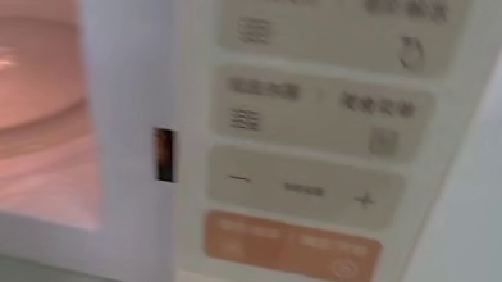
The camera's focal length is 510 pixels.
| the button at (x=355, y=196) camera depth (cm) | 16 |
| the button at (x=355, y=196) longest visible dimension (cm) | 6 |
